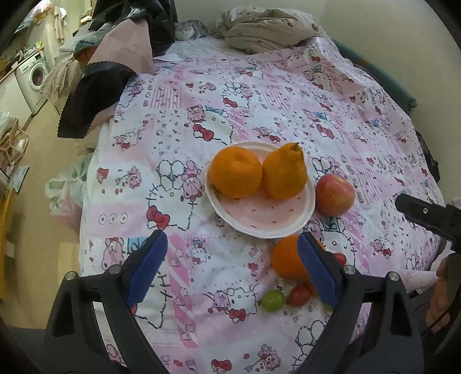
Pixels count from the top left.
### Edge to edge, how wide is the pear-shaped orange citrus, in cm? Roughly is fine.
Approximately 7 cm.

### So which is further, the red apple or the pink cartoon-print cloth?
That would be the pink cartoon-print cloth.

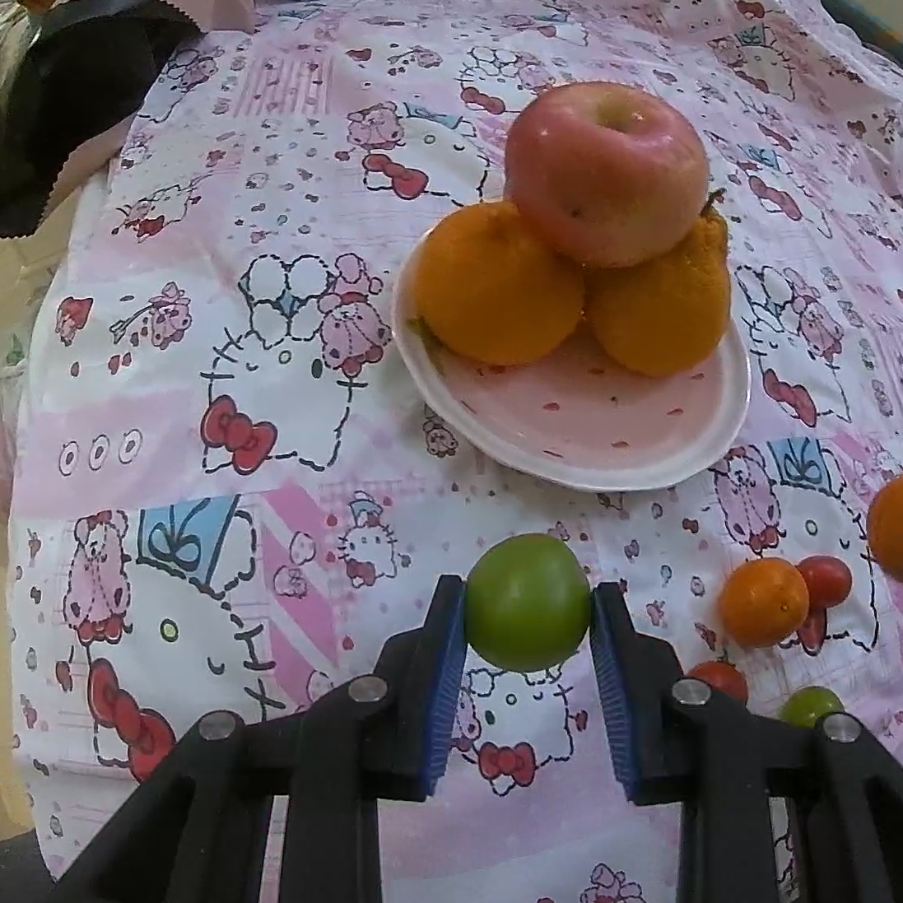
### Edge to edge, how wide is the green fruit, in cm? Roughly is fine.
Approximately 3 cm.

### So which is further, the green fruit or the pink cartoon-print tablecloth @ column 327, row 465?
That would be the pink cartoon-print tablecloth.

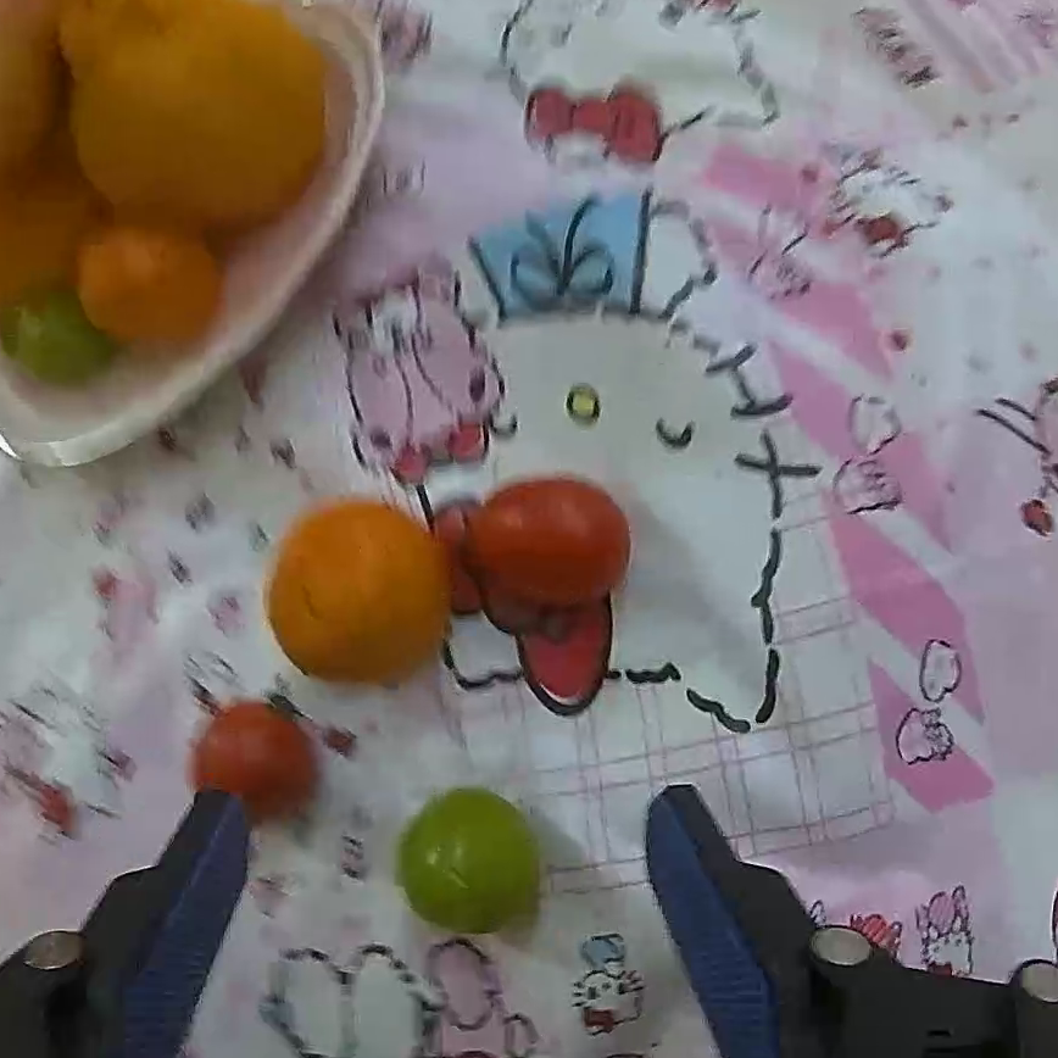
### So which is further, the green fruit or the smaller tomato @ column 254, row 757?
That would be the smaller tomato.

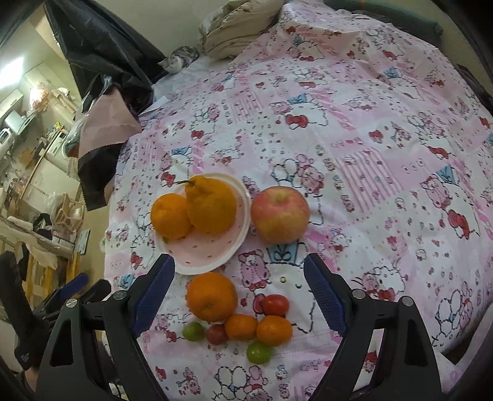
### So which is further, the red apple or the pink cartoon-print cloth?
That would be the pink cartoon-print cloth.

